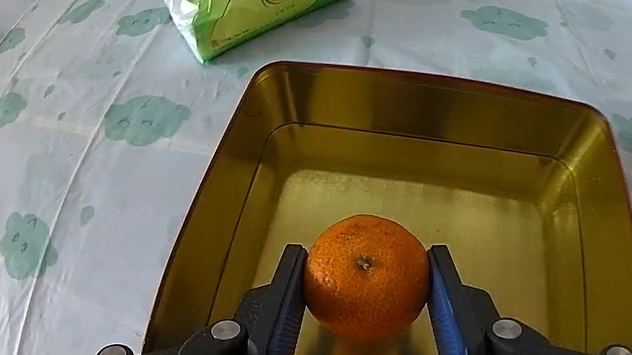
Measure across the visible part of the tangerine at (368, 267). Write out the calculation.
Real size ≈ 3.7 cm
Edges: (356, 338), (377, 216)
Apparent size = sqrt((377 - 356)^2 + (338 - 216)^2) = 124 px
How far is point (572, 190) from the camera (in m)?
0.185
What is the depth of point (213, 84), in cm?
24.4
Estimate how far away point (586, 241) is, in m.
0.167
